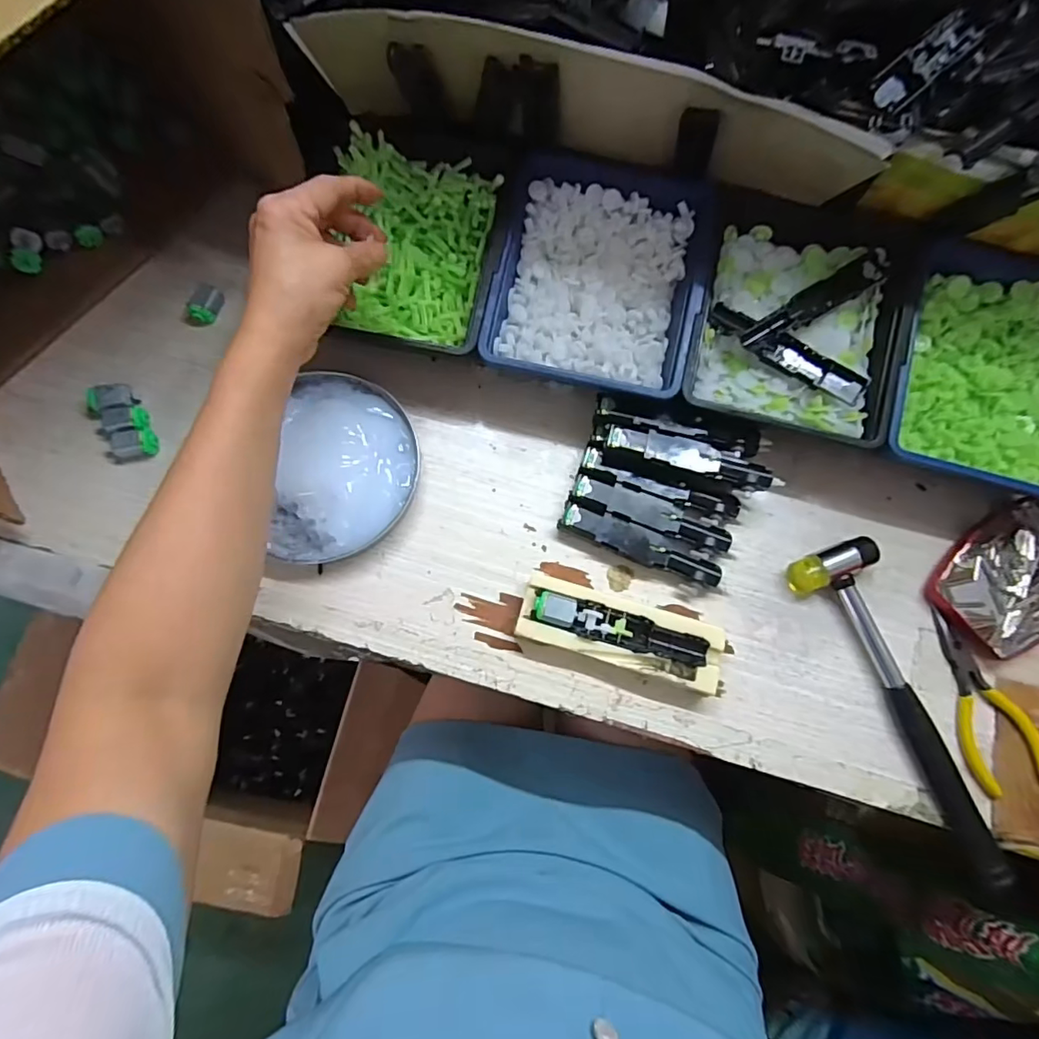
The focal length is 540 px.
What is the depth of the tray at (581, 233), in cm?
39.3
